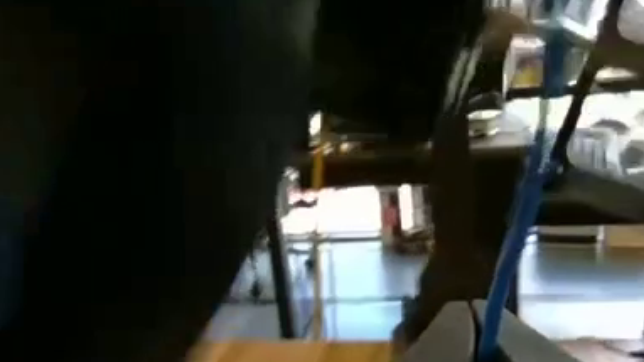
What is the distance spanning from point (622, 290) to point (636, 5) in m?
2.739

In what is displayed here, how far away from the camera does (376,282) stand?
2.972m

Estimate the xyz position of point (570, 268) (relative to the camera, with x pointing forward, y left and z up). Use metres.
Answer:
(2.733, -1.326, -0.463)

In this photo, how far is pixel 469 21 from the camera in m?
0.103

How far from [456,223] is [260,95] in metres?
0.453

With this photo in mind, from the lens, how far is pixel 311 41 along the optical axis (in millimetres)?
91

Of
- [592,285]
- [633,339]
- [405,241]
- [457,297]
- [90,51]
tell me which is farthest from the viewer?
[405,241]

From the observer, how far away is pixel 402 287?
9.403ft

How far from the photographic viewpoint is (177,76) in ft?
0.249

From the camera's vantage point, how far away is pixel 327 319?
260.7 cm

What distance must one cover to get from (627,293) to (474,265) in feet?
7.549

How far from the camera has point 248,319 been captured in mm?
2744

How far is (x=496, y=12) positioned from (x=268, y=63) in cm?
5.7

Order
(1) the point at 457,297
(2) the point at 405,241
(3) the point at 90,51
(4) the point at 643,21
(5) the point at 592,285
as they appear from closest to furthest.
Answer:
(3) the point at 90,51
(4) the point at 643,21
(1) the point at 457,297
(5) the point at 592,285
(2) the point at 405,241

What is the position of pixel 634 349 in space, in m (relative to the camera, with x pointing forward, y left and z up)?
(0.575, -0.363, -0.195)

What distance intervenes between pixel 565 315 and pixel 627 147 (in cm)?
243.6

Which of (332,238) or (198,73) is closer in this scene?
(198,73)

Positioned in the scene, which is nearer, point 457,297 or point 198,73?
point 198,73

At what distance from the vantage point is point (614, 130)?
4.27 inches

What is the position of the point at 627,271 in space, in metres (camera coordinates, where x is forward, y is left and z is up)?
(2.585, -1.573, -0.462)

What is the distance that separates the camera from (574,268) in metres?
2.727

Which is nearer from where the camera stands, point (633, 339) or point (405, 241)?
point (633, 339)

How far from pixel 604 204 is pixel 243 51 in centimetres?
8.0
